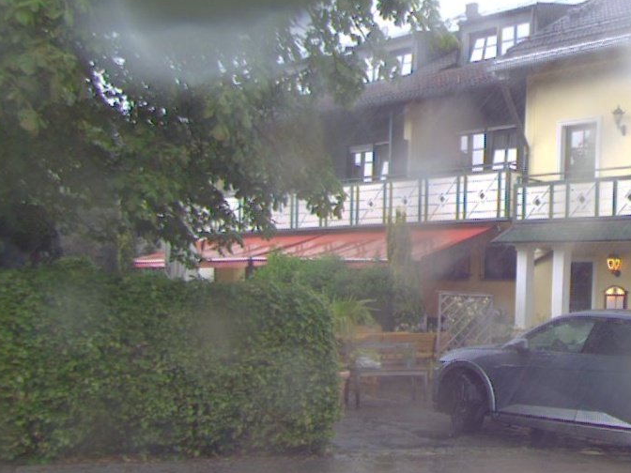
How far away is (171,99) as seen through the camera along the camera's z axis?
9.14 metres

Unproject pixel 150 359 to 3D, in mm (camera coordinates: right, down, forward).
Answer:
(-1444, 1085, 8746)

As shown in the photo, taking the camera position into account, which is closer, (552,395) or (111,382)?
(111,382)

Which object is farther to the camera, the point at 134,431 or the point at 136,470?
the point at 134,431

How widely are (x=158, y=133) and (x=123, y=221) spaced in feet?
6.90

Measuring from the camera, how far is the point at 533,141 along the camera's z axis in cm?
2034

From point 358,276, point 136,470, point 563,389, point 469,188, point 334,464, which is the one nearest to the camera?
point 136,470

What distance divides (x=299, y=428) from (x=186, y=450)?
1064mm

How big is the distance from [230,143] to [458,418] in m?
4.36

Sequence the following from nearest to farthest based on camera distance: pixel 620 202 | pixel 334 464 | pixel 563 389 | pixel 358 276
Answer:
pixel 334 464, pixel 563 389, pixel 620 202, pixel 358 276

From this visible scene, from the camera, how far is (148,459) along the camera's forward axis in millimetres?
8699

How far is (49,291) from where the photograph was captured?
28.0 ft

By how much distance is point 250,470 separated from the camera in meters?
8.78

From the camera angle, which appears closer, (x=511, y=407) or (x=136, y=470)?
(x=136, y=470)

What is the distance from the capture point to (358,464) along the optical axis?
8.81 m

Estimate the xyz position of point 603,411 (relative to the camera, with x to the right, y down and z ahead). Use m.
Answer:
(3.03, 1.76, 9.35)

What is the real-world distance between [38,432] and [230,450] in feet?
5.48

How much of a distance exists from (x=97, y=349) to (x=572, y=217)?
1300cm

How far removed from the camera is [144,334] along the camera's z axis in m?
8.76

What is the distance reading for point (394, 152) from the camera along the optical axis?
23.7 m

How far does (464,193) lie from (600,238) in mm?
3534

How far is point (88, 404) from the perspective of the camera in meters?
8.57

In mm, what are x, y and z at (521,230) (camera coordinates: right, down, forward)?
(4207, -166, 18638)
